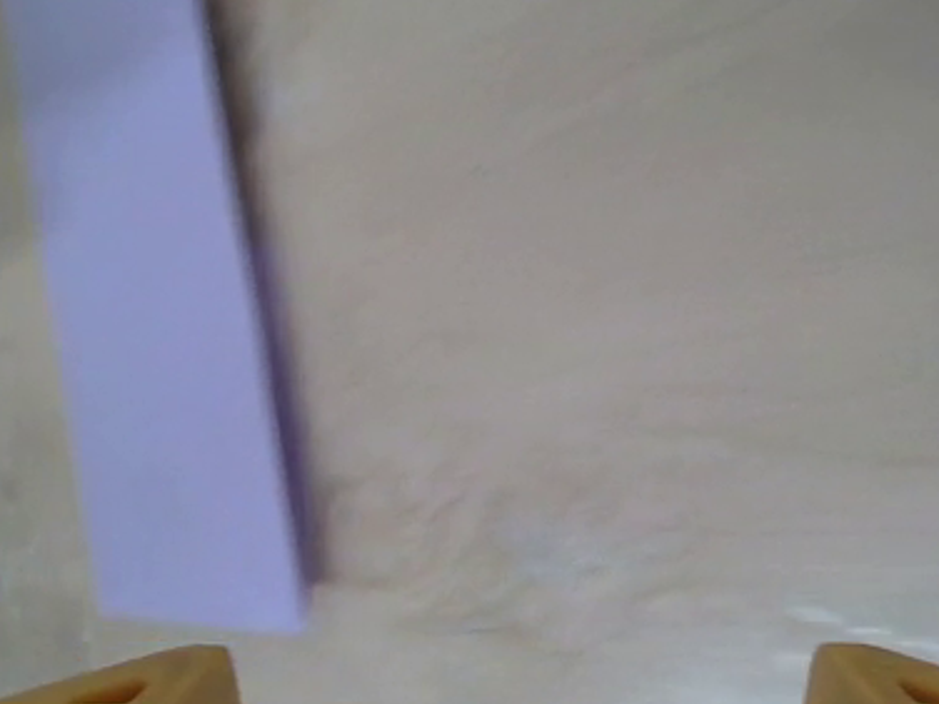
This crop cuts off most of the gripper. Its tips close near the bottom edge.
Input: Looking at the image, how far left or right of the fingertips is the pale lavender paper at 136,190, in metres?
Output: left 0.108
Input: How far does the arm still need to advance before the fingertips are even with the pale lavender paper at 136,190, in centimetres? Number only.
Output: 19.0
